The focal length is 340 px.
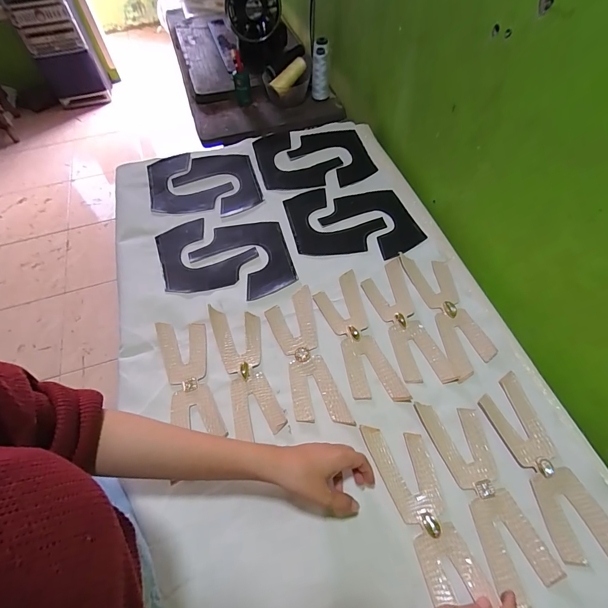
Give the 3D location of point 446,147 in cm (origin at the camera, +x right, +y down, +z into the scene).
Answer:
(26.5, -28.9, 62.5)

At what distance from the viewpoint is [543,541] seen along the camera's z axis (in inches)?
15.46

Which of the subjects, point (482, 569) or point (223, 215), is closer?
point (482, 569)

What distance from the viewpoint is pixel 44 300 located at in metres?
1.48

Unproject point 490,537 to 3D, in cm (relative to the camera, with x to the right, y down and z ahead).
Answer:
(22.0, 27.6, 39.8)

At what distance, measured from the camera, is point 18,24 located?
1848mm

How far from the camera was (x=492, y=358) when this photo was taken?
1.675 ft

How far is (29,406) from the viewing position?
256 mm

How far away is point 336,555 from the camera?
0.40 m

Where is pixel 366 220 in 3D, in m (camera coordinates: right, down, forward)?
(0.125, -0.168, 0.677)

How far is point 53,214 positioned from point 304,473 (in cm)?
198.8

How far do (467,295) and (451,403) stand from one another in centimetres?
19.6

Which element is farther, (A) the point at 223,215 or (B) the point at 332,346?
(A) the point at 223,215

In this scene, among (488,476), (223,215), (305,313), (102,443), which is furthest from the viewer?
(223,215)

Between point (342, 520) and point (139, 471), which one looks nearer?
point (139, 471)

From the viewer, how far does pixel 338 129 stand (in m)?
0.81

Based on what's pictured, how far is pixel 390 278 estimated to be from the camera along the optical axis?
600 millimetres

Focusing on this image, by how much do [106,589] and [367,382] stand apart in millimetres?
372

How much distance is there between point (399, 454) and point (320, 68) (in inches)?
34.03

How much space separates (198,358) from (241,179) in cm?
42.5

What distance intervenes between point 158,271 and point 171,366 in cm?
19.5

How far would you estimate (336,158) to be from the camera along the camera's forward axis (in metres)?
0.77

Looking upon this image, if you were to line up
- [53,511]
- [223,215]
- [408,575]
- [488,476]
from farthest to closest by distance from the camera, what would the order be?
1. [223,215]
2. [488,476]
3. [408,575]
4. [53,511]
